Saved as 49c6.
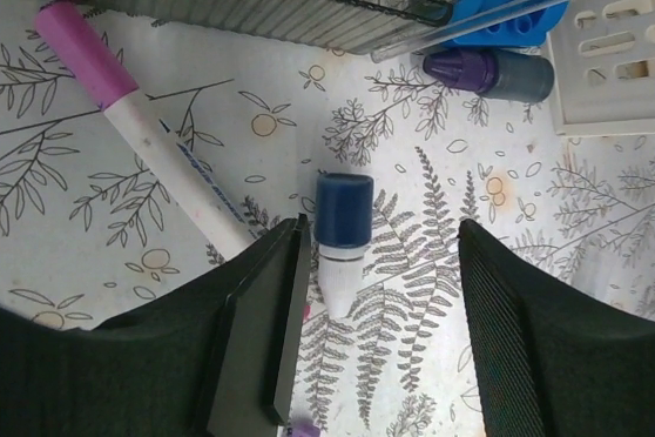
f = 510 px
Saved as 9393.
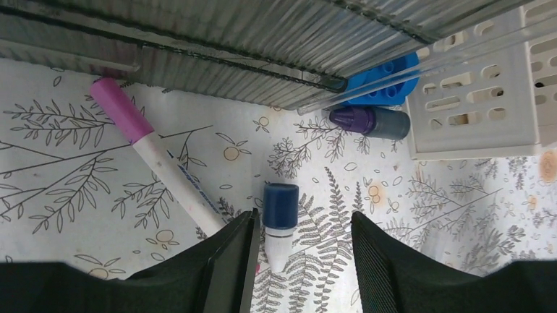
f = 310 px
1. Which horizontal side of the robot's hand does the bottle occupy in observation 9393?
right
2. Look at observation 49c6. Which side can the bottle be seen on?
right
